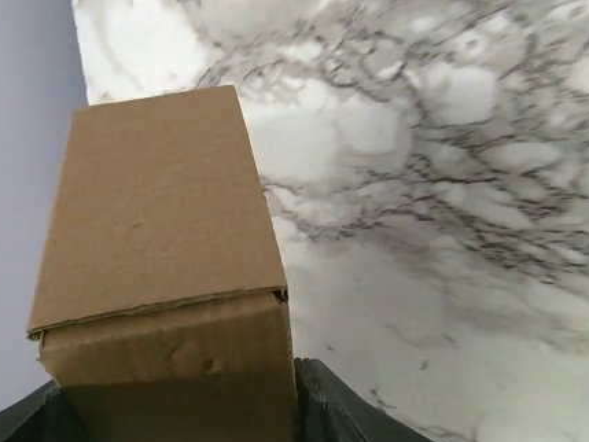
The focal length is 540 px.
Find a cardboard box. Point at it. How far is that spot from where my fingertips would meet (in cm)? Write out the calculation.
Where the fingertips would meet: at (200, 369), depth ≈ 14.9 cm
Cardboard box: at (158, 321), depth ≈ 10.1 cm
Ahead = object depth - fingertip depth = 10.1 - 14.9 = -4.8 cm
Right of the fingertips ≈ -0.5 cm
Down from the fingertips ≈ -1.5 cm
Distance = √(ahead² + right² + down²) = √((-4.8)² + (-0.5)² + (-1.5)²) = 5.1 cm
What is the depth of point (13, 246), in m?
0.429
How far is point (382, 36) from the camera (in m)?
0.221
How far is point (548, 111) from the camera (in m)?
0.185
